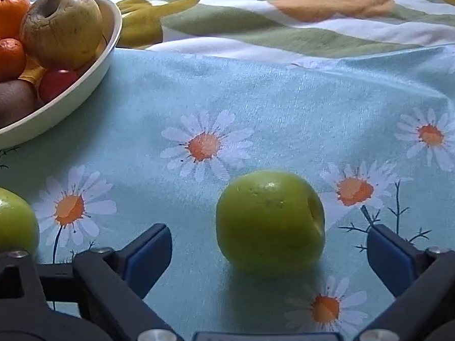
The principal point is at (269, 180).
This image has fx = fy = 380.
Prompt: In m, what is the displacement from the camera's optical center to the wrinkled brown apple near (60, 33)? Use the axes x right, y down, z forward.
Response: [-0.155, -0.082, 0.247]

Prompt: The camera defines the axes x right, y down, z forward. What's the position of the kiwi relative to it in m?
Response: [-0.180, -0.027, 0.217]

